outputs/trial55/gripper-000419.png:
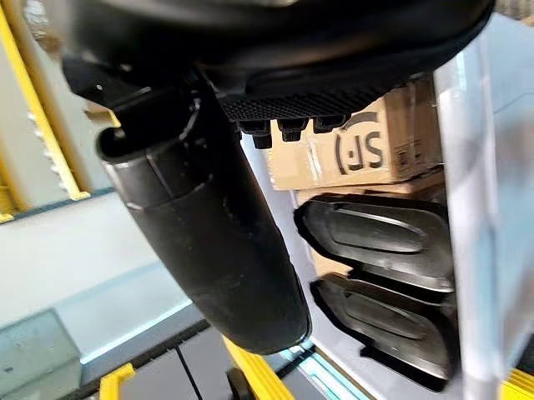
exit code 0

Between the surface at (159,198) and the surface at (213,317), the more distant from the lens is the surface at (213,317).
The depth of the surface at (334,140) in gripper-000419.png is 348 millimeters.
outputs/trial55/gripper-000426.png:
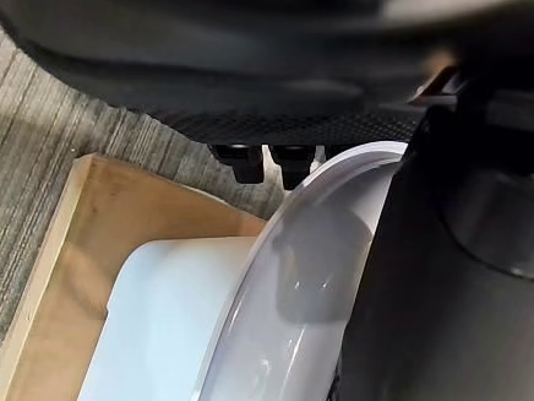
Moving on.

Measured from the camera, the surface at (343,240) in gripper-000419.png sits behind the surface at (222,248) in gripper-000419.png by 366 millimeters.
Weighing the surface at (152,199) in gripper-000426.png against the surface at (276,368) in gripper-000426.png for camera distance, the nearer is the surface at (276,368) in gripper-000426.png.
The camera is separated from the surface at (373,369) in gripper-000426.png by 72 millimeters.
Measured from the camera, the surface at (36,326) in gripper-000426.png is 373 millimeters away.
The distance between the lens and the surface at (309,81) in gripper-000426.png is 55 millimeters.
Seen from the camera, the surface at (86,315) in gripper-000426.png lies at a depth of 374 millimeters.
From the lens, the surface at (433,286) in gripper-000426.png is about 60 millimeters away.
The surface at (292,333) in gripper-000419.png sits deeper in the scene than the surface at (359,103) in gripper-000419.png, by 23 millimeters.
